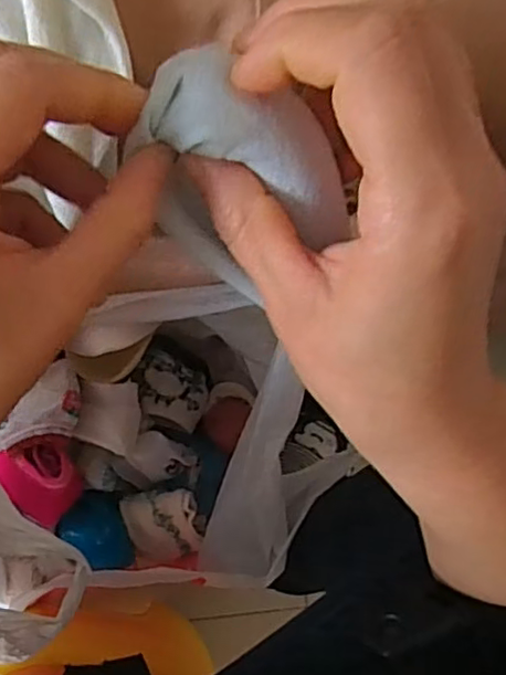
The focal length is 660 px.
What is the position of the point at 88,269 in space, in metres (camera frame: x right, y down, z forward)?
(-0.050, -0.019, 0.200)

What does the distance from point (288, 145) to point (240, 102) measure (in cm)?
1.9

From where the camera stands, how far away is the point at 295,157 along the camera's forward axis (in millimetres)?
212

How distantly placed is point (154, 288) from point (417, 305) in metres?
0.257

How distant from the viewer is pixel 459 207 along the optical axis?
0.181 metres

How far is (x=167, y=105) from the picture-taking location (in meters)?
0.203

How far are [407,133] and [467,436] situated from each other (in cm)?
9.6

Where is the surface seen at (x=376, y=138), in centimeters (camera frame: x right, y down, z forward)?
(2.7, -4.4, 17.7)

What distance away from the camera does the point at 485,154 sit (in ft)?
0.633

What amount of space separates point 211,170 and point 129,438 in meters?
0.405

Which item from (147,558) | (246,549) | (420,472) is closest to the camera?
(420,472)

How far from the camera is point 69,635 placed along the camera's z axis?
531 mm

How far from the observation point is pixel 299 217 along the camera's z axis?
8.57 inches

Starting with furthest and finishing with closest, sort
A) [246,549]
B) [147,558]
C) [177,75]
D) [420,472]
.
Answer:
[147,558] → [246,549] → [420,472] → [177,75]

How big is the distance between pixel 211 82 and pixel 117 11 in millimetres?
72

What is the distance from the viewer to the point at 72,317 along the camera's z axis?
0.201 meters

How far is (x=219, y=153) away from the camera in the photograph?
206 mm

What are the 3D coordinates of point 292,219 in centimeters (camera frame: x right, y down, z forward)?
(0.9, -3.3, 21.8)

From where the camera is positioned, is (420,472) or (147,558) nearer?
(420,472)

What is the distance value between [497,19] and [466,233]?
145 mm

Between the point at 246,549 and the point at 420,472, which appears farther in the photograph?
the point at 246,549

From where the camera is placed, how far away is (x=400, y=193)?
0.179 meters
